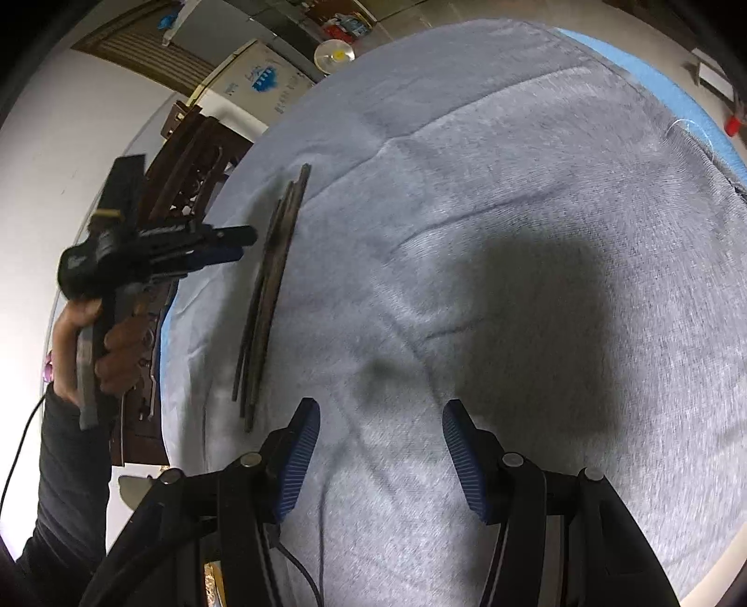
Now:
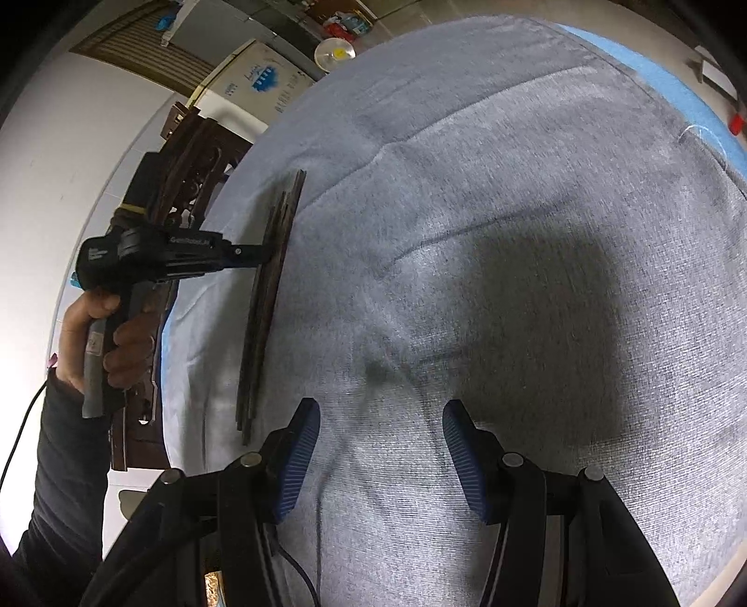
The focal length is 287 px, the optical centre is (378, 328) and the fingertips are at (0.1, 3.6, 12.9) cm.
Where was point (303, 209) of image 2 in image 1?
[308, 201]
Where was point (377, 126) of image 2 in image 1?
[382, 123]
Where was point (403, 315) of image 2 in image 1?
[409, 294]
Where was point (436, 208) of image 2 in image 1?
[439, 196]
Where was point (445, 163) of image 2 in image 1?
[448, 156]
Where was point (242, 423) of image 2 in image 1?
[245, 410]
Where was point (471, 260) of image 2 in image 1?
[473, 242]
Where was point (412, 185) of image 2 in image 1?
[416, 175]
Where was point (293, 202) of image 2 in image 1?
[298, 195]
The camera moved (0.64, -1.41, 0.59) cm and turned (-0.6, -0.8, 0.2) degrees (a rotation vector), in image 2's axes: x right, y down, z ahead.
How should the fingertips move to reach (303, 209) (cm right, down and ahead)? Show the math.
Match in image 1: (308, 201)
Lens distortion: too large to triangulate
Estimated depth ≈ 26.0 cm
Right of the camera ≈ -7.4 cm
Down from the camera ≈ -11.8 cm
Offset = (right, down, depth) - fingertips = (-7.4, -11.8, 26.0) - (0.1, 3.6, 12.9) = (-7.5, -15.4, 13.1) cm
Between the fingers? no
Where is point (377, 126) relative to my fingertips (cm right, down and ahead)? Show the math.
Match in image 1: (382, 123)
Lens distortion: too large to triangulate
Estimated depth ≈ 22.6 cm
Right of the camera ≈ 0.0 cm
Down from the camera ≈ -19.4 cm
Offset = (right, down, depth) - fingertips = (0.0, -19.4, 22.6) - (0.1, 3.6, 12.9) = (-0.1, -23.0, 9.7) cm
Between the fingers? no
